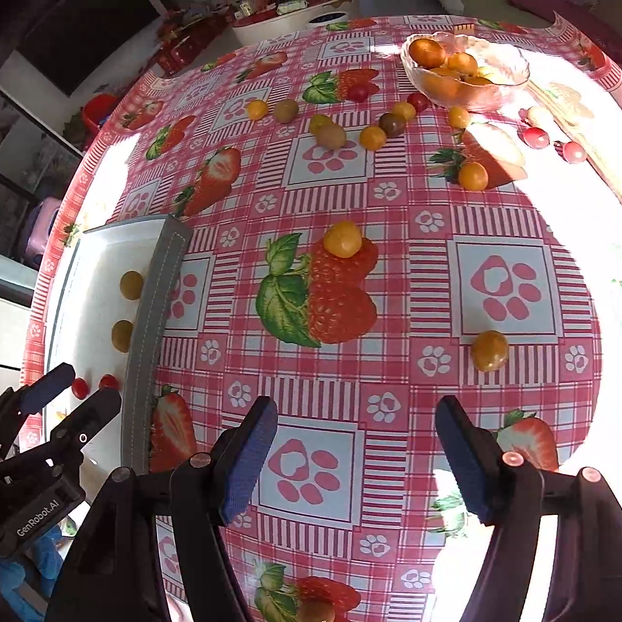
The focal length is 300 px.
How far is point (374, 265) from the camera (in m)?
0.187
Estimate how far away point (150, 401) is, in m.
0.196
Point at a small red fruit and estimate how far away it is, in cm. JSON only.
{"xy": [536, 139], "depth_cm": 17.2}
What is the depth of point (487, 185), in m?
0.184
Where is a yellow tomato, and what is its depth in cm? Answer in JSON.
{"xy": [342, 240], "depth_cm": 17.5}
